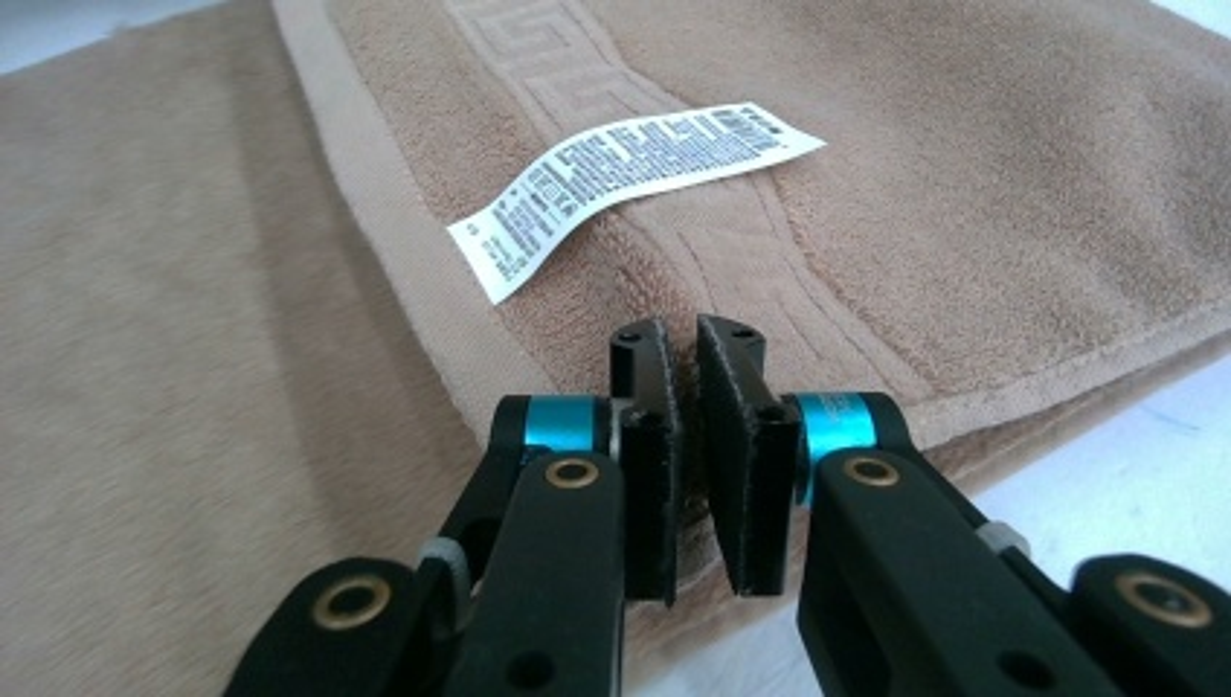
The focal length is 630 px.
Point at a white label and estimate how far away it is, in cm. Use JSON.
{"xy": [634, 158], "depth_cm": 17.4}
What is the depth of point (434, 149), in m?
0.195
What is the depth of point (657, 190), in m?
0.167
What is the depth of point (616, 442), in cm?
8.1
